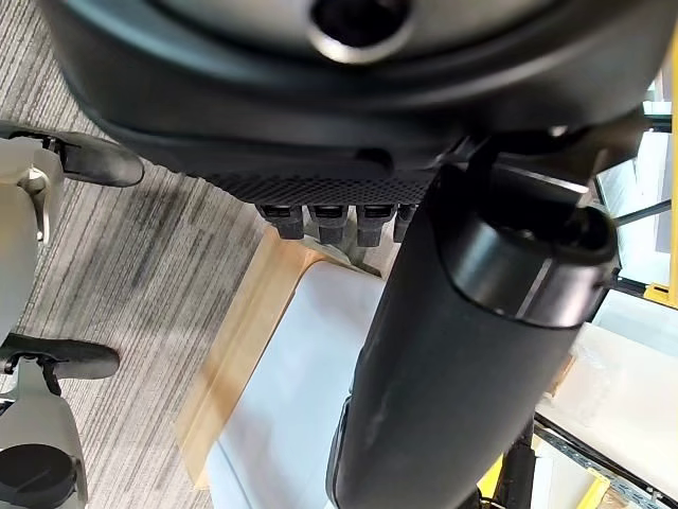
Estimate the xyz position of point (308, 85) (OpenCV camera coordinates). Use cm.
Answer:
(-0.6, -2.6, 4.6)

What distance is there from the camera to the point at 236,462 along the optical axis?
491 mm

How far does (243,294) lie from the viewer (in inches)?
25.53

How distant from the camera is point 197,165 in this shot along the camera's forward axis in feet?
0.205

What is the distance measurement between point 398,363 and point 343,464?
0.038 metres

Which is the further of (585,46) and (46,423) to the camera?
(46,423)

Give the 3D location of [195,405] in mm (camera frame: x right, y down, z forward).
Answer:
(-318, 273, 650)

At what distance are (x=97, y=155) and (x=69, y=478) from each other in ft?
1.388

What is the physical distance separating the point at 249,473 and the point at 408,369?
0.499m

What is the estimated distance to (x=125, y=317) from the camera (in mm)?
579

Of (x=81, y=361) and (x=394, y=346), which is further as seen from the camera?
(x=81, y=361)

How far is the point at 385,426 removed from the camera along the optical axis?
71mm

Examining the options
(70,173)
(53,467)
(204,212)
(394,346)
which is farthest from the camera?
(204,212)

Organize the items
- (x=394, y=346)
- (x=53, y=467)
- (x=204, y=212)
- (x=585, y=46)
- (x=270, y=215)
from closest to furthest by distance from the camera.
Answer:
(x=585, y=46)
(x=394, y=346)
(x=270, y=215)
(x=53, y=467)
(x=204, y=212)

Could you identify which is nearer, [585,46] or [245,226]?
[585,46]

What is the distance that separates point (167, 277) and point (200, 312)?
9.4 centimetres

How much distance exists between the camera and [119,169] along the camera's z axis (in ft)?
1.639

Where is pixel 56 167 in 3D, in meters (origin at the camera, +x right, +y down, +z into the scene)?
(-0.254, -0.088, 0.274)

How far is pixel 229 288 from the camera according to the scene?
0.657 metres

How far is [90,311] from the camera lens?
0.550 m

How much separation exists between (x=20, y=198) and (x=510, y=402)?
0.994 ft

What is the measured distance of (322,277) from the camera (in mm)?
529
